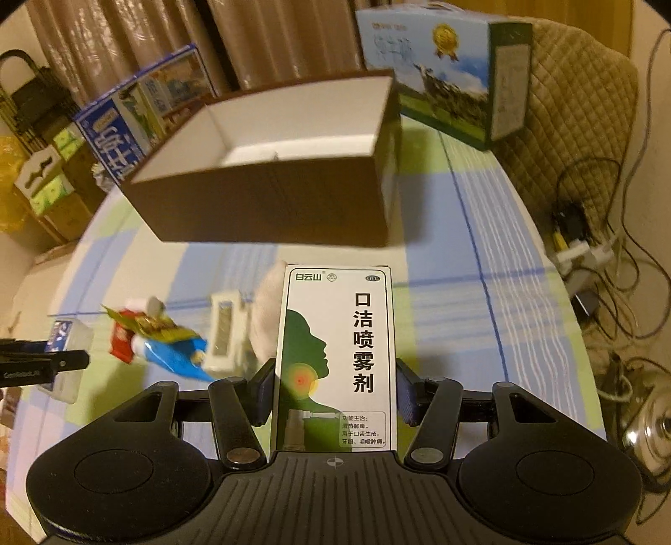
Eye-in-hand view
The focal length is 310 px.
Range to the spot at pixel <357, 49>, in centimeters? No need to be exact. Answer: Approximately 105 cm.
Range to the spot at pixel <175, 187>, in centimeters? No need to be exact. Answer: Approximately 32 cm.
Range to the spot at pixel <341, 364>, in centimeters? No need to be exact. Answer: Approximately 13 cm.
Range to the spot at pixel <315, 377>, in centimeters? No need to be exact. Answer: Approximately 12 cm.
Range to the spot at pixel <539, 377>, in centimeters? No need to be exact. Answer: Approximately 22 cm.
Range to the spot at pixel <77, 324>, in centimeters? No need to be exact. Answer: Approximately 24 cm.
